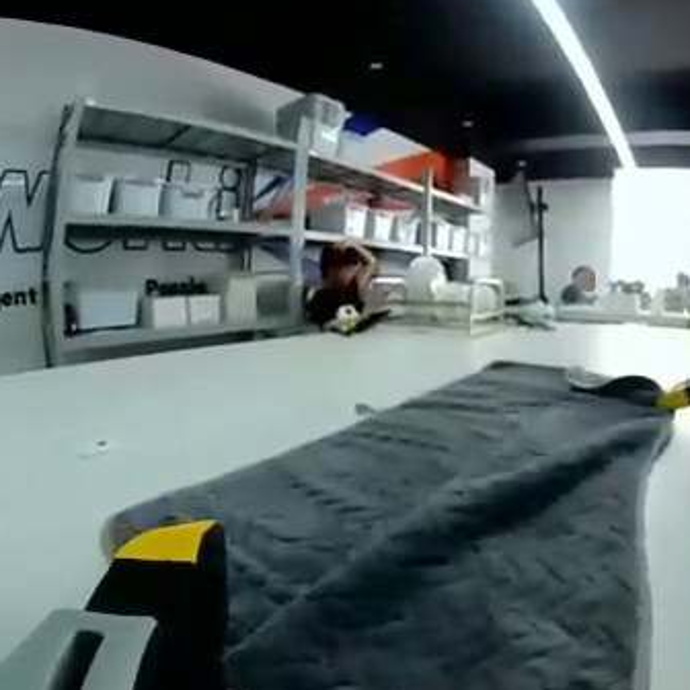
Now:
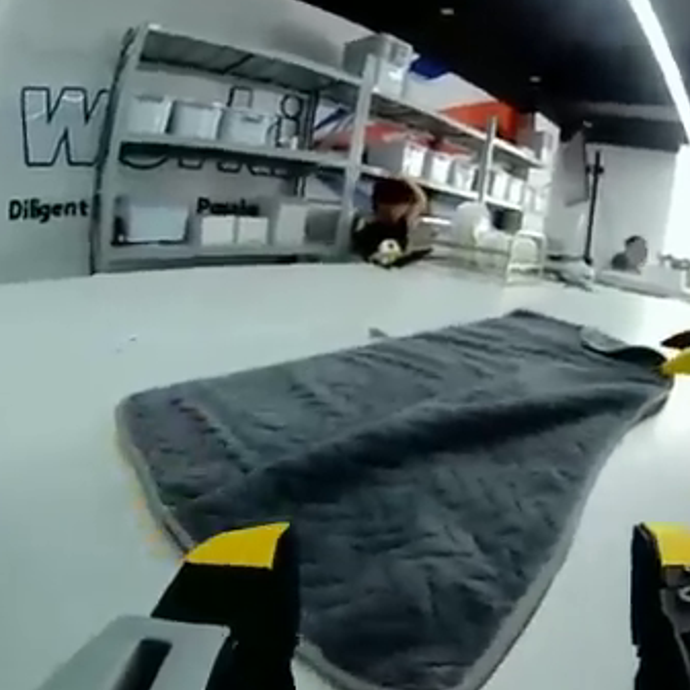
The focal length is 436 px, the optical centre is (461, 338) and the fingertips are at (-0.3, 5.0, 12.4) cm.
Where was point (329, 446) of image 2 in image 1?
[370, 554]
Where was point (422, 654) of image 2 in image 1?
out of view
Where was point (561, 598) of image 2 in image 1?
[660, 654]
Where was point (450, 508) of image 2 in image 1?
[521, 597]
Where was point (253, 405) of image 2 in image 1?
[257, 512]
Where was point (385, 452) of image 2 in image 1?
[433, 551]
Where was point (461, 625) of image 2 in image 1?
out of view
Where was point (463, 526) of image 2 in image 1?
[544, 615]
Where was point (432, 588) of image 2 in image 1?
out of view
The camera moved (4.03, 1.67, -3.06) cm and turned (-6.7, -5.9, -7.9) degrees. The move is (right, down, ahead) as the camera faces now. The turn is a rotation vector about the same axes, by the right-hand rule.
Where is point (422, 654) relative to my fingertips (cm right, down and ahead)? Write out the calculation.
Same point in image 1: out of view, so can't triangulate
Depth by eye ≈ 13.3 cm
Right of the camera ≈ -1.5 cm
Down from the camera ≈ 12.0 cm
From the fingertips = (right, down, depth) - fingertips = (-1.5, 12.0, 13.3) - (-0.3, 5.0, 12.4) = (-1.2, 7.0, 0.9) cm
Would closing now pinch that exact spot? no
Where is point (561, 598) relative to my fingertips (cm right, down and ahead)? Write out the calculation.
Same point in image 1: (660, 654)
Lens distortion: too large to triangulate
Depth by eye ≈ 17.5 cm
Right of the camera ≈ 4.7 cm
Down from the camera ≈ 12.2 cm
From the fingertips = (right, down, depth) - fingertips = (4.7, 12.2, 17.5) - (-0.3, 5.0, 12.4) = (5.0, 7.2, 5.1) cm
Would closing now pinch that exact spot? no
